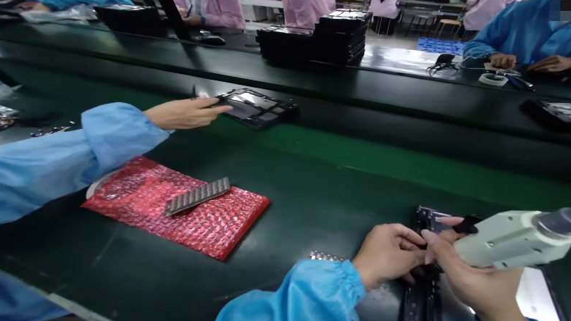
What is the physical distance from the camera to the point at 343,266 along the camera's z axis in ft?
0.895

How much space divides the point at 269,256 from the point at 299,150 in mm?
266

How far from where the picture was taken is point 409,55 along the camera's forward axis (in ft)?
2.905

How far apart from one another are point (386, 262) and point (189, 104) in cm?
46.4

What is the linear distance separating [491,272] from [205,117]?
52.2 cm

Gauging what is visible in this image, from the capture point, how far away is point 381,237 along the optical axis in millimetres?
290

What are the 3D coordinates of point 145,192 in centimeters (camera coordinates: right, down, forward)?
(-23.8, 6.9, 46.5)

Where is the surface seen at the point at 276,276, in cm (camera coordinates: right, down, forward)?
(-0.8, 21.8, 36.0)

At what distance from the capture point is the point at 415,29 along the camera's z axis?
297.2cm

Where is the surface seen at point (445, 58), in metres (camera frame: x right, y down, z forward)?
(0.689, -0.589, 0.805)

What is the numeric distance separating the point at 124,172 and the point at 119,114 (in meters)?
0.134

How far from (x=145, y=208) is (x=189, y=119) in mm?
218

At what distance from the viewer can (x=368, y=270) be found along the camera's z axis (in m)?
0.259

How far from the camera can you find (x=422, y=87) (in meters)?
0.821

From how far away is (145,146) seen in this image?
447 mm

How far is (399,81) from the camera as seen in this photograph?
35.05 inches

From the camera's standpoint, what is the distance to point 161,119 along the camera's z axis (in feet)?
1.533

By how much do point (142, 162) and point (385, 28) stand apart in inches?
165.07
